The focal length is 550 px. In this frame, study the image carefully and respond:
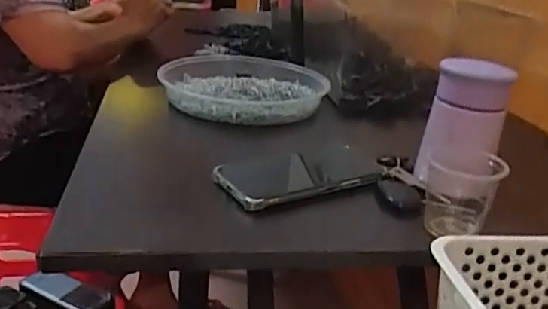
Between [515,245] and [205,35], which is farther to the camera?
[205,35]

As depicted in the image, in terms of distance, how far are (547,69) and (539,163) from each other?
0.147 metres

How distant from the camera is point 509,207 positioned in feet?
2.380

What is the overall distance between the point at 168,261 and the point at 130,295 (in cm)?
87.4

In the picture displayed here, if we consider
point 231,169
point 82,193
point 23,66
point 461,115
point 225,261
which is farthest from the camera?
point 23,66

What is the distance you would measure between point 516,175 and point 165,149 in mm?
458

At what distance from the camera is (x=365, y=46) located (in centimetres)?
97.8

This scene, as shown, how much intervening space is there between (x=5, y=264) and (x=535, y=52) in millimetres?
1223

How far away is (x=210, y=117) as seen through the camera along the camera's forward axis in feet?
2.272

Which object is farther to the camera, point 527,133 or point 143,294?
point 143,294

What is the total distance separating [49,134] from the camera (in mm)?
942

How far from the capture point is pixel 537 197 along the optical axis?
71.1 centimetres

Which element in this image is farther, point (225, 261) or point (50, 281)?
point (50, 281)

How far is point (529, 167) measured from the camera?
0.722 metres

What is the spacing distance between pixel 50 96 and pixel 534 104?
0.821m

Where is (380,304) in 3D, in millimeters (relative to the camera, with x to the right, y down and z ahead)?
(123, 173, 647)

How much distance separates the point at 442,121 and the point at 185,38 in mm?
768

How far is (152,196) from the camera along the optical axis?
0.685 metres

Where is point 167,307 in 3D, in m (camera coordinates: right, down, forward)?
(-0.249, 0.357, 1.279)

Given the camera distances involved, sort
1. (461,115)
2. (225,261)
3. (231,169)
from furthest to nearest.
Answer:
(231,169) → (461,115) → (225,261)

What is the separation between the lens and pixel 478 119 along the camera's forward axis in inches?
19.36

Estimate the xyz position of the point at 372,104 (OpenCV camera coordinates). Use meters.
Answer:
(0.139, -0.071, 0.782)

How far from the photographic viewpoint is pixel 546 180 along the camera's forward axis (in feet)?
2.346
